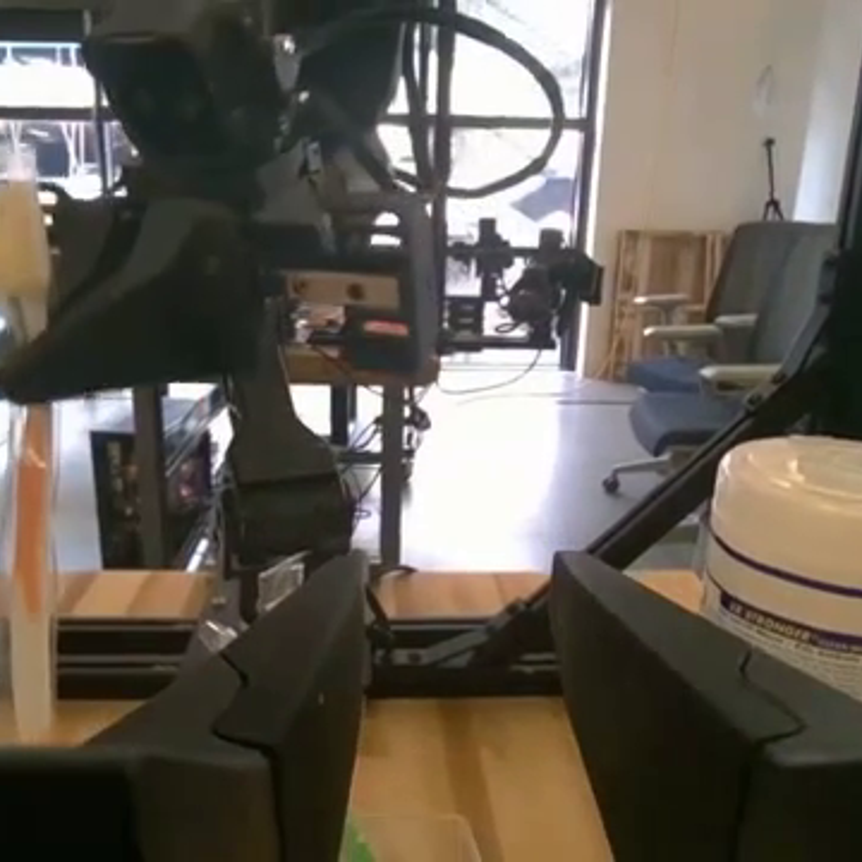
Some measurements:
The camera sees the container near x=851, y=539 at a depth of 0.287 m.
In the photo, the container near x=851, y=539 is found to the right of the gripper.
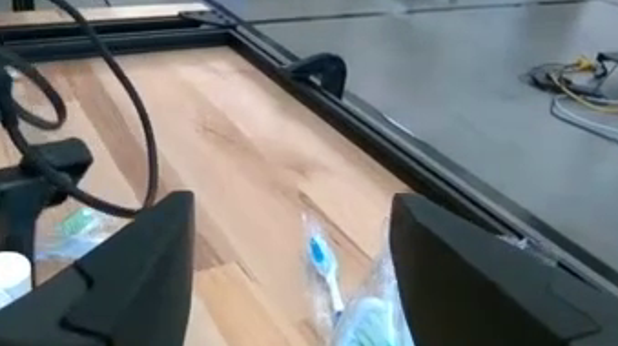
The camera sees the toothbrush near x=323, y=261 at a depth of 0.402 m.
In the photo, the toothbrush near x=323, y=261 is found to the right of the gripper.
